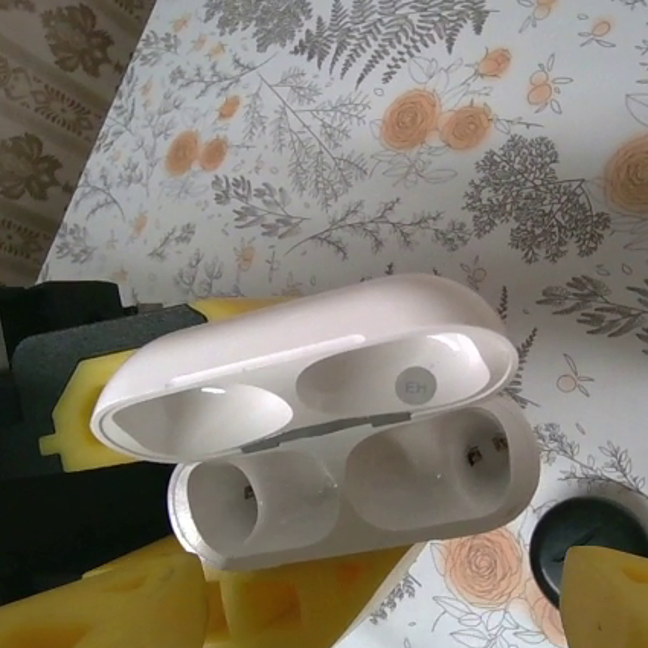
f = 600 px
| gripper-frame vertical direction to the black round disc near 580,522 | Down. |
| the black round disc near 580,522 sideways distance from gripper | Right by 8.1 cm. |
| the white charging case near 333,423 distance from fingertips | 2.7 cm. |
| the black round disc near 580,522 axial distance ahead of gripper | 11.6 cm. |
